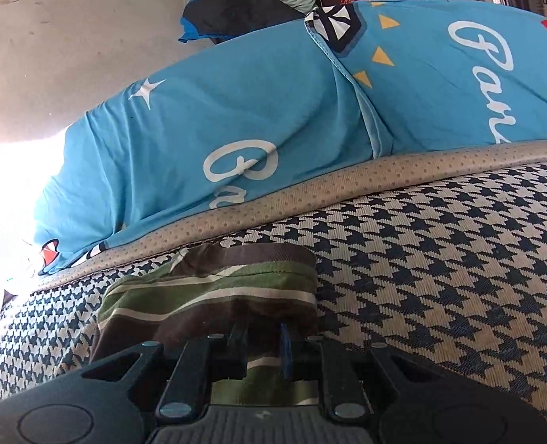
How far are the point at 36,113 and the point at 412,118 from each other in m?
0.922

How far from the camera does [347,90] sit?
9.82 inches

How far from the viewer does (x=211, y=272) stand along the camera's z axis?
7.61 inches

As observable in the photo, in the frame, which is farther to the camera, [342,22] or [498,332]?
[342,22]

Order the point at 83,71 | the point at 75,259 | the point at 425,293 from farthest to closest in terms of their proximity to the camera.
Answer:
1. the point at 83,71
2. the point at 75,259
3. the point at 425,293

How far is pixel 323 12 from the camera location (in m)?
0.245

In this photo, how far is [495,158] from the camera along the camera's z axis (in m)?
0.221

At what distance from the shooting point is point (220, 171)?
0.291m

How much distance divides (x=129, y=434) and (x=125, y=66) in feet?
3.876

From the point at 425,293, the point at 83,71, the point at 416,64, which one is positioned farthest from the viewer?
the point at 83,71

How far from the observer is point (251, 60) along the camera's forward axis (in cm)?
25.7

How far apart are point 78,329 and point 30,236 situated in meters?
0.245

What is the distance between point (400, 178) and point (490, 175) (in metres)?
0.094

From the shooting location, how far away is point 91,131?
29.1cm

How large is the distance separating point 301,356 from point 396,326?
85 mm

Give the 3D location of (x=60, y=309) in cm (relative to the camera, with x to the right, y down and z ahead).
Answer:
(-24.5, 9.4, 26.5)

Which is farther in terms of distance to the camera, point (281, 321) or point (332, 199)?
point (332, 199)

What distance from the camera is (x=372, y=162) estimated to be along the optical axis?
10.16 inches

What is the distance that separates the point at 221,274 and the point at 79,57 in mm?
1013

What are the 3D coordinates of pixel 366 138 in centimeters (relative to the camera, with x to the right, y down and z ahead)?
(8.8, -8.0, 26.2)

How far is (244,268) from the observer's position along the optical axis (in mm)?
178

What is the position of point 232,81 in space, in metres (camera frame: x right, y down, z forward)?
(-0.038, -0.138, 0.263)
